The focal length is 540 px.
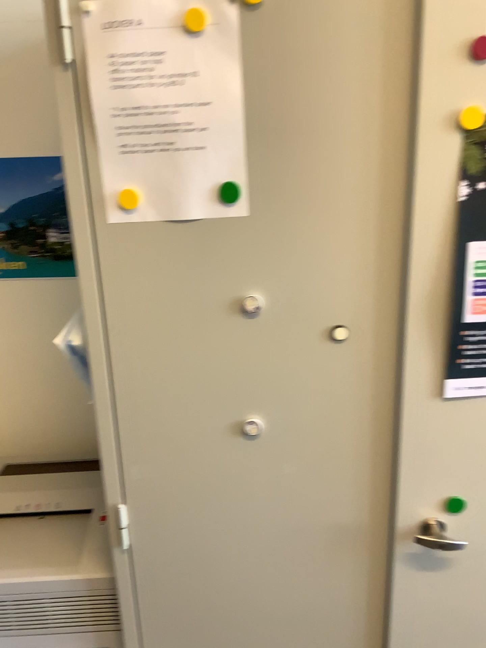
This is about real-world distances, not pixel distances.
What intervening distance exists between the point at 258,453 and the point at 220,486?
0.09 meters

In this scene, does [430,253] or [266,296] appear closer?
[430,253]

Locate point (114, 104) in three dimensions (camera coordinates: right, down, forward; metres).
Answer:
(-0.18, -0.30, 0.76)

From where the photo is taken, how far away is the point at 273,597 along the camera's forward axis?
1.00 meters

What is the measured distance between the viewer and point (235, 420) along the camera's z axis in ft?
2.95

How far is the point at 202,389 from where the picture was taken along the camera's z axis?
34.9 inches

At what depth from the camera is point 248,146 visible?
78 cm

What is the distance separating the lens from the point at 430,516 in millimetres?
930

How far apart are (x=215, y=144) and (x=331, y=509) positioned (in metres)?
0.64

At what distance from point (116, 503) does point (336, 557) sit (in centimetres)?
41

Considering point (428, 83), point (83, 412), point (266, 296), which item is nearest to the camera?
point (428, 83)

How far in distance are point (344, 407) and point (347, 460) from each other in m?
0.10

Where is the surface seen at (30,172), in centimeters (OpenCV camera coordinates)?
(-50, -34, 128)

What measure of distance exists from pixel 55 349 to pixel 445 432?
3.23 feet

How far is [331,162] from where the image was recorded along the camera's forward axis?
0.78m

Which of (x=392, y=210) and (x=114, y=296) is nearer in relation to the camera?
(x=392, y=210)

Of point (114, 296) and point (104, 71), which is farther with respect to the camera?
point (114, 296)

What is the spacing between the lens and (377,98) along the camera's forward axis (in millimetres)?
748

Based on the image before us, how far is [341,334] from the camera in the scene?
2.78 ft

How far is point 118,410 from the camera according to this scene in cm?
90

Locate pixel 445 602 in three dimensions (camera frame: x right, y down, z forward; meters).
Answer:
(0.37, 0.52, 0.97)

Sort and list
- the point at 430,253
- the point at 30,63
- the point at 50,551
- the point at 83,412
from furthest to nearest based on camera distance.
the point at 83,412 > the point at 30,63 > the point at 50,551 > the point at 430,253

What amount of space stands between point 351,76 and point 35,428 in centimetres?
121
